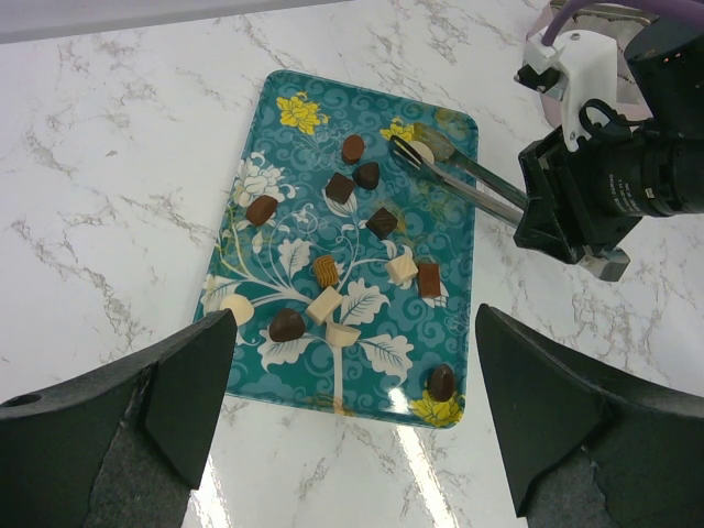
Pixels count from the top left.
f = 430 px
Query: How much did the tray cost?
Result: The photo can't show what the tray cost.
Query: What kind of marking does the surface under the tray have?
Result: It has grey, marble-like veins on a white background.
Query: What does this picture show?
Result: A robot arm with tongs reaches over a teal floral tray scattered with brown and cream chocolate-like pieces on a white marbled surface, with dark gripper fingers at the bottom edge.
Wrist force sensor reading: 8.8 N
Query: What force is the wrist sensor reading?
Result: The wrist force sensor reads 8.8 N.
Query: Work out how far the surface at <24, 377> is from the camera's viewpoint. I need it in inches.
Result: 14.5
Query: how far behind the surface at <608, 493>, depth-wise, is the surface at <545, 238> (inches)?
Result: 11.8
